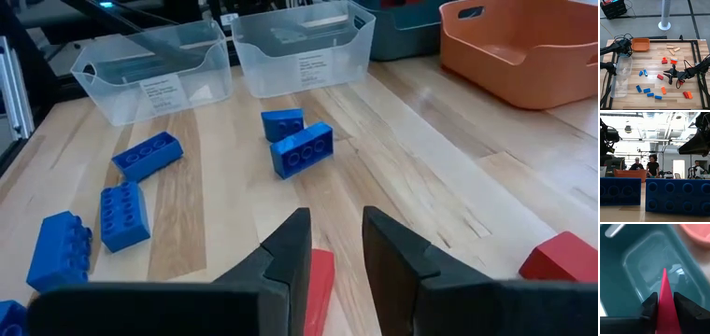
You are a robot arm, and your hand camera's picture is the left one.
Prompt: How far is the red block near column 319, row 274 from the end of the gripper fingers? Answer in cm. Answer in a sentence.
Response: Distance from the claw tips to the red block near column 319, row 274 is estimated at 9.3 cm.

